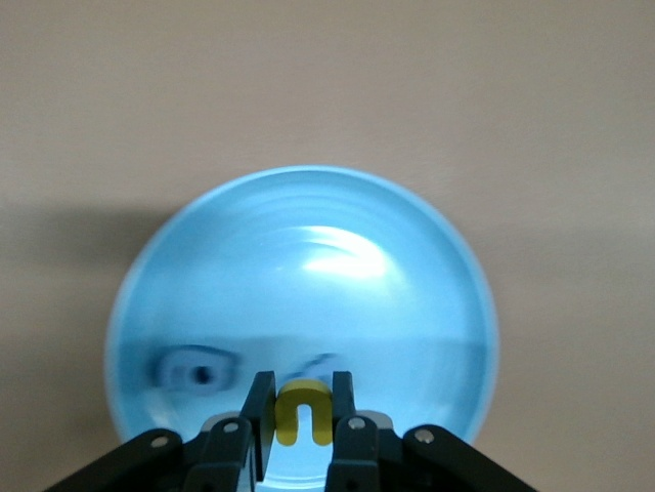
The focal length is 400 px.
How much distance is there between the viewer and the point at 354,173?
7.77 inches

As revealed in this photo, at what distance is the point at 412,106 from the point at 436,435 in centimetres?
17.8

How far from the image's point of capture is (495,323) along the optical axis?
0.24 metres

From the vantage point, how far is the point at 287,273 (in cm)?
21.5

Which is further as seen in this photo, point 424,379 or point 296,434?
point 424,379

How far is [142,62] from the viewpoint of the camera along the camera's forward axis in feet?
0.67

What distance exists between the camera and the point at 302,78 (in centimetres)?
21.6

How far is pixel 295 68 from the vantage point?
0.21 m

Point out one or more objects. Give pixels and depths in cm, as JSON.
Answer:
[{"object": "small yellow letter", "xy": [288, 412], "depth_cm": 14.5}]

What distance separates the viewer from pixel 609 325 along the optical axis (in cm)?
25.0

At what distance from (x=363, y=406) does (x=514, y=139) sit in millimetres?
179

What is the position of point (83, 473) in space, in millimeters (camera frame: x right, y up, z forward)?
(-60, -55, 96)

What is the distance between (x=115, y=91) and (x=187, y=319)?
0.12 meters

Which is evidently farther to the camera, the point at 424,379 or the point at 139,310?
the point at 424,379

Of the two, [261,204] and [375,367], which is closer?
[261,204]

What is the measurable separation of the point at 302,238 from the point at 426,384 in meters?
0.11

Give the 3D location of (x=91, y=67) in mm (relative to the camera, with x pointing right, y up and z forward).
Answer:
(-122, 92, 200)

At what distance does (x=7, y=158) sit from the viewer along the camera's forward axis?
196 millimetres
